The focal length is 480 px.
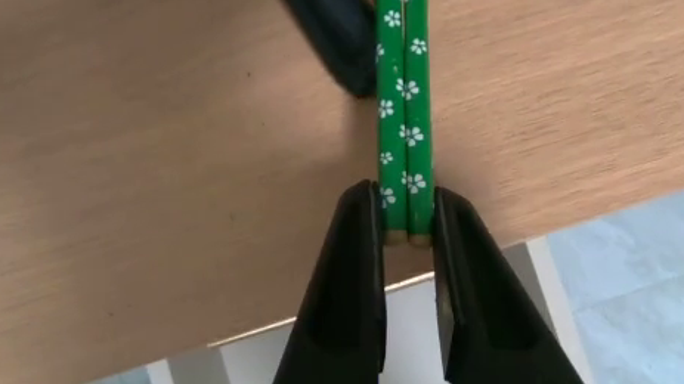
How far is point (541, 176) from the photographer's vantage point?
0.490 feet

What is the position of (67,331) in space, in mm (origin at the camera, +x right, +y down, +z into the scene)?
(-79, 41, 144)

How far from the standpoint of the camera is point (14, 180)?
0.154 meters

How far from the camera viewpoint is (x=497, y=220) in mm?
147

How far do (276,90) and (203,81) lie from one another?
0.078 ft

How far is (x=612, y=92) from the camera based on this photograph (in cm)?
15.2

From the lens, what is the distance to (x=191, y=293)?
5.77 inches

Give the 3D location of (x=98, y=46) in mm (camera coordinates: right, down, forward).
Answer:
(-78, -46, 162)

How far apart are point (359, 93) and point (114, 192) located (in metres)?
0.081

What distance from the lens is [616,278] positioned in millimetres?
885

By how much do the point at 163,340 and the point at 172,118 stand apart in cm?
6.8

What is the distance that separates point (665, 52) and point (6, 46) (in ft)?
0.683

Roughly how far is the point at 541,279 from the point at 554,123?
11.66 inches

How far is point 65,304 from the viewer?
146mm

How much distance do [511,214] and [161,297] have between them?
109 millimetres

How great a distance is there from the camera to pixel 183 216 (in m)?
0.151

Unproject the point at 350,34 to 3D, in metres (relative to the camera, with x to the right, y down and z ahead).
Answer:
(0.003, -0.047, 0.149)

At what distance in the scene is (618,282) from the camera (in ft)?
2.901
